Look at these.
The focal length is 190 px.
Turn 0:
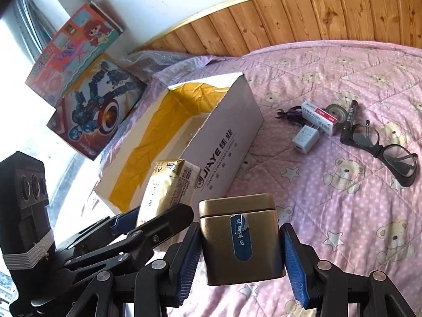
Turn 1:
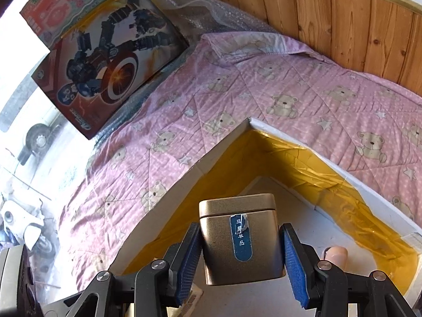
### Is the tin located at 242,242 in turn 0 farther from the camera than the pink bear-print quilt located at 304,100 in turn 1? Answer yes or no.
No.

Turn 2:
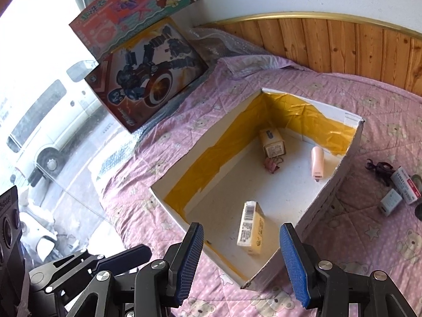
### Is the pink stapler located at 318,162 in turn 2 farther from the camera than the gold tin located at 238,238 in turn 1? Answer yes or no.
Yes.

